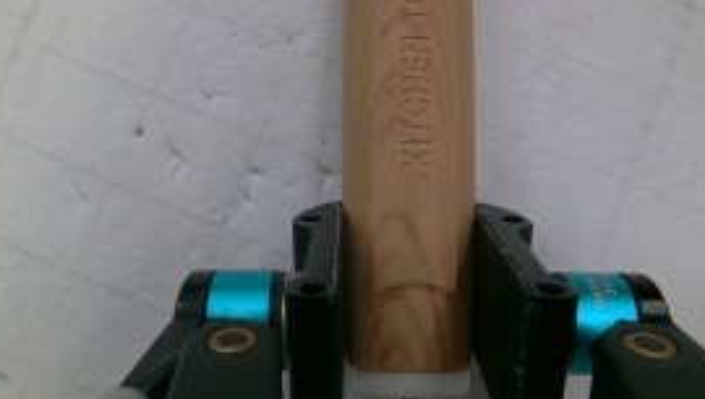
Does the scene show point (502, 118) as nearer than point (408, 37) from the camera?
No

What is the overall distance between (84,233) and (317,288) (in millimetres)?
65

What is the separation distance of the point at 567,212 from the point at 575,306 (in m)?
0.048

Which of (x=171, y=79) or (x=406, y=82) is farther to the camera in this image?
(x=171, y=79)

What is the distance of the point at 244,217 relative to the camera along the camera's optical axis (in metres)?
0.114

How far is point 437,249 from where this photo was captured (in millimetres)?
82

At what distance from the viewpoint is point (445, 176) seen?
0.084m

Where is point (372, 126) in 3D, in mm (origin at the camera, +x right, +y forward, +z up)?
(3, 85, 11)

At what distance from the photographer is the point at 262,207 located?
114mm

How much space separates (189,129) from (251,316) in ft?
0.183

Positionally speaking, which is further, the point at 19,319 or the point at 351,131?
the point at 19,319

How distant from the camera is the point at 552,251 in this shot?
0.112m

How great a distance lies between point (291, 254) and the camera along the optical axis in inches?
4.43

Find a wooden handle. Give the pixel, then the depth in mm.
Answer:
(406,147), 84 mm

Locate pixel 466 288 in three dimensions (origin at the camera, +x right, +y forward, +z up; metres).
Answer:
(0.017, 0.084, -0.013)

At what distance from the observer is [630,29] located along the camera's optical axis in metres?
0.118

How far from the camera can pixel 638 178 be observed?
11.4 cm

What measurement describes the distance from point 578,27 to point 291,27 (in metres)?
0.059
